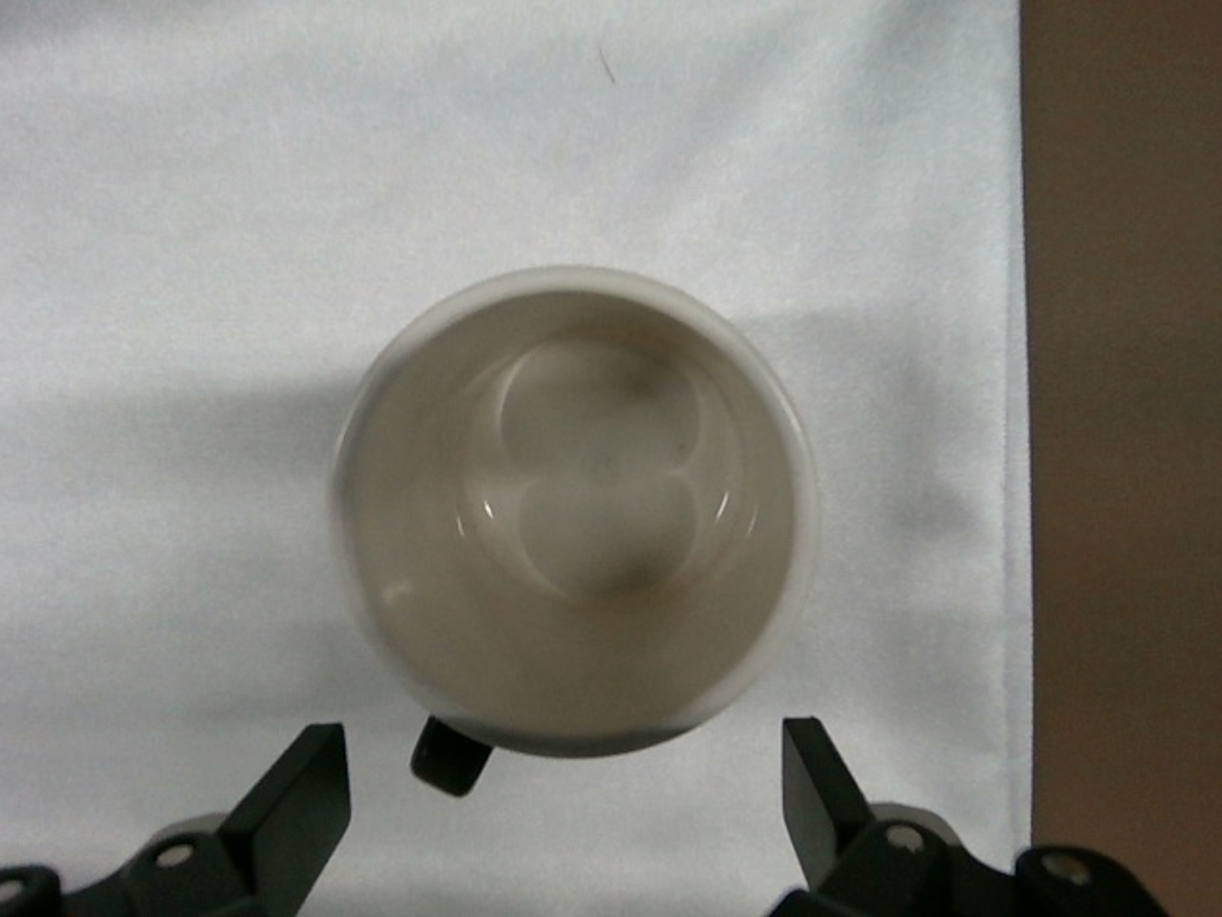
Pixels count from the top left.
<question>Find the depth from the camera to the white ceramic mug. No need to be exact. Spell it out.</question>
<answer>nine inches</answer>
